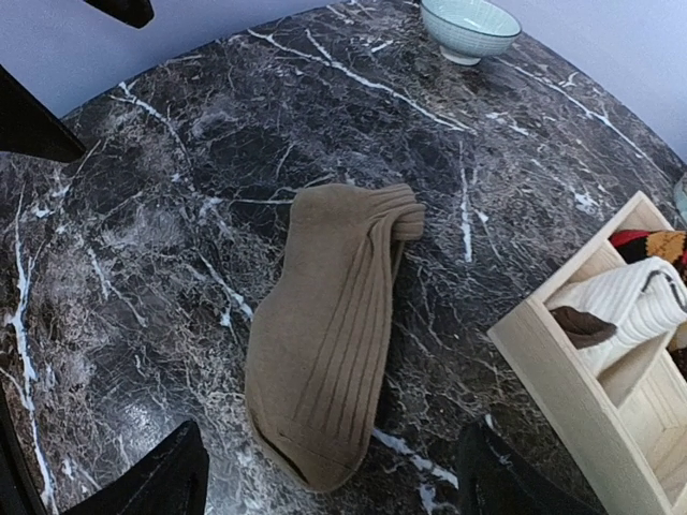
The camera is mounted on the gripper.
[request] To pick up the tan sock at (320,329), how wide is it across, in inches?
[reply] 2.8 in
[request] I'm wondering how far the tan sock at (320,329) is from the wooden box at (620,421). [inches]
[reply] 6.5 in
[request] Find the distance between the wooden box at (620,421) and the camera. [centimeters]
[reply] 13.3 cm
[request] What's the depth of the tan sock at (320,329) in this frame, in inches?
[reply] 7.2 in
